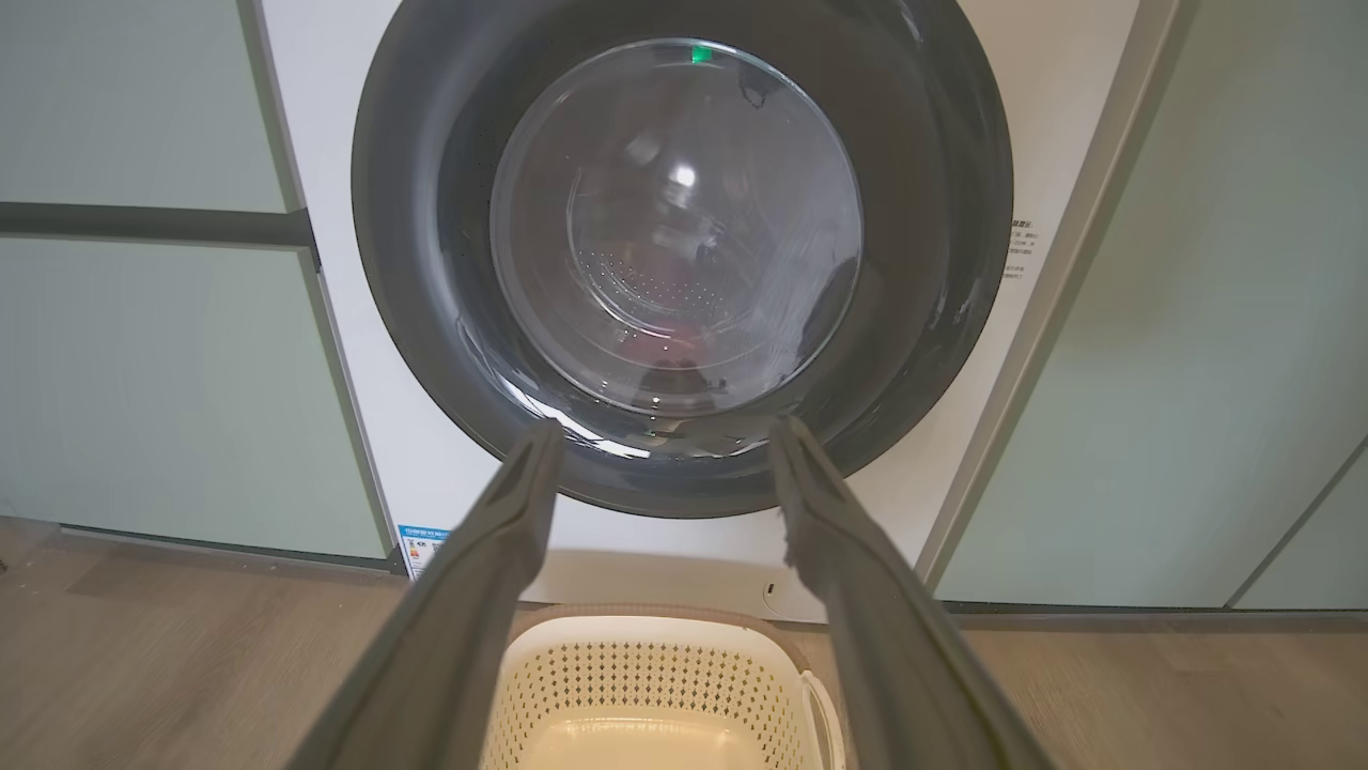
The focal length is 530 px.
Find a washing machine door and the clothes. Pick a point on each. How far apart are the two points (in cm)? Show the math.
Washing machine door: pixel (685, 224), depth ≈ 43.3 cm
Clothes: pixel (653, 344), depth ≈ 49.1 cm
Difference across the image ≈ 10.1 cm
Depth difference = 49.1 - 43.3 = 5.8 cm
Total distance = √(difference across the image² + depth difference²) = √(10.1² + 5.8²) = 11.6 cm
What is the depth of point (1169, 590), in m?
0.63
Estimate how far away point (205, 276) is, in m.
0.46
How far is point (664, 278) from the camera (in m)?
0.46
